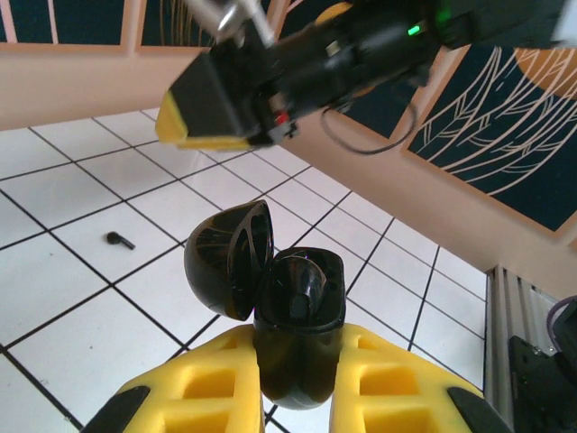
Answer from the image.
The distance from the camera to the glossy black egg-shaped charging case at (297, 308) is 7.4 cm.
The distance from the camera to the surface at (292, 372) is 7.2 cm.
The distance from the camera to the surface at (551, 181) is 62.4 cm.
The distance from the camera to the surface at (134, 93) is 65.7 cm.
